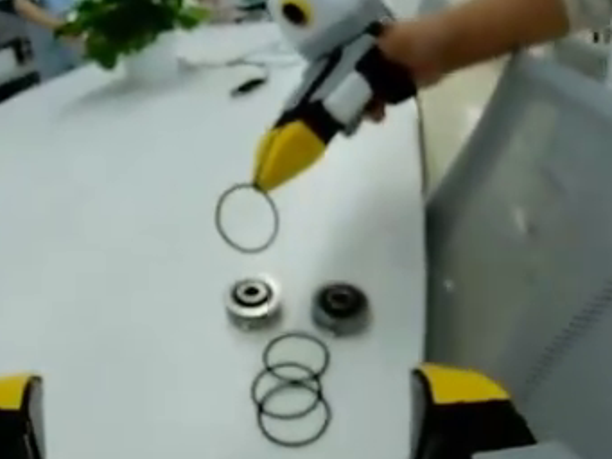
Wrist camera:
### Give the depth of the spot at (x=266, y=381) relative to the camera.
From where the picture was taken, the spot at (x=266, y=381) is about 23.6 centimeters away.

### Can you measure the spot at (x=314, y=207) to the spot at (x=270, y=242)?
A string stretched from the spot at (x=314, y=207) to the spot at (x=270, y=242) would measure 7.6 centimeters.

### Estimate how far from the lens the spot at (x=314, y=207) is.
Along the camera's viewing axis, the spot at (x=314, y=207) is 39.9 centimeters out.

